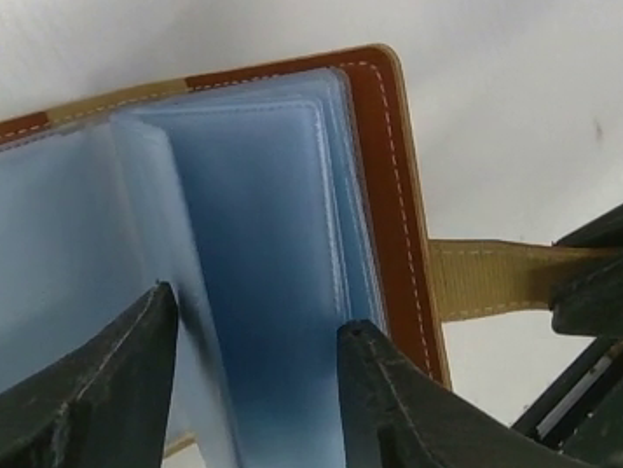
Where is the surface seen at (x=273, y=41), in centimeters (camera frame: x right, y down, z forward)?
(-1.1, -5.6, 19.8)

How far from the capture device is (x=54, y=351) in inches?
6.53

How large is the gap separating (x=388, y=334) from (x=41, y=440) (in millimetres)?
82

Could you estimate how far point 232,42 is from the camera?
0.19 metres

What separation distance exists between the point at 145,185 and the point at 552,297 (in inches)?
3.53

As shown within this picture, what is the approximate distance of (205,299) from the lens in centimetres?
14.3

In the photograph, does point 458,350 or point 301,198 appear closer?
point 301,198

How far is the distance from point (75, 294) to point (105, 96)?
51 mm

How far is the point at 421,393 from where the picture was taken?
0.322ft

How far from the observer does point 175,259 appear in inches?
5.81

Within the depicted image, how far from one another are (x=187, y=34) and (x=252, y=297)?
0.08m

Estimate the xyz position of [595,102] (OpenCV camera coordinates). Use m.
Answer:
(0.116, -0.054, 0.284)

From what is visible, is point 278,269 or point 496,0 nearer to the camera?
point 278,269

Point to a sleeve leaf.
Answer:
[222,418]

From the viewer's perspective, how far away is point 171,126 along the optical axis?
0.14m

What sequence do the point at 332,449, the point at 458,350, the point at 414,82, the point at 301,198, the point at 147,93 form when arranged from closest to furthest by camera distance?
1. the point at 301,198
2. the point at 332,449
3. the point at 147,93
4. the point at 414,82
5. the point at 458,350

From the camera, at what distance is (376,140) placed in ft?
0.43

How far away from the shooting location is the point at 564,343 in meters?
0.30
